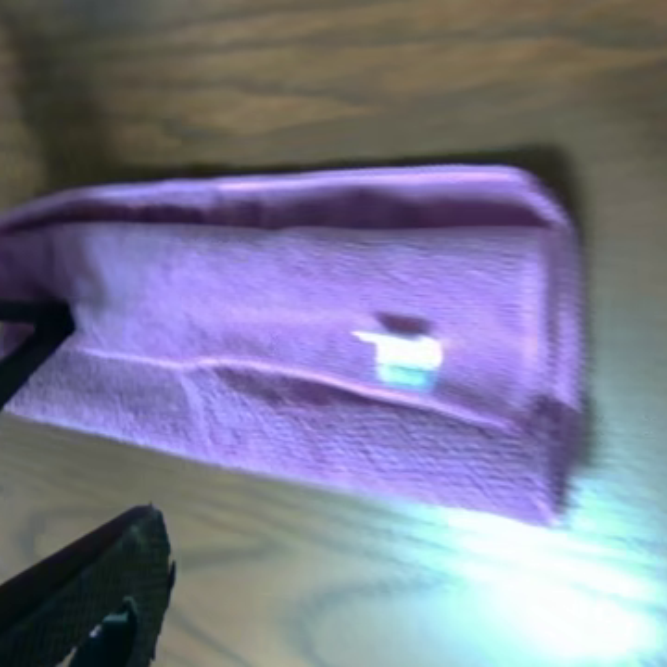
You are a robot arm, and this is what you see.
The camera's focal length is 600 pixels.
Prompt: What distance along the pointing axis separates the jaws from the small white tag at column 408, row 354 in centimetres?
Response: About 12.1 centimetres, forward only.

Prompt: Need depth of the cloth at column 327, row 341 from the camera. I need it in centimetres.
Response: That's 23.0 centimetres.

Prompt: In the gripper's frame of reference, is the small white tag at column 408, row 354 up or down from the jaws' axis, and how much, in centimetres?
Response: You'd move 2.6 centimetres down.

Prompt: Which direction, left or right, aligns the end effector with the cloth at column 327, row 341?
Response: Left, that's it.

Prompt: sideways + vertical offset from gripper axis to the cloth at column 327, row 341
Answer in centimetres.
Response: Shift 3.4 centimetres left and 2.8 centimetres down.

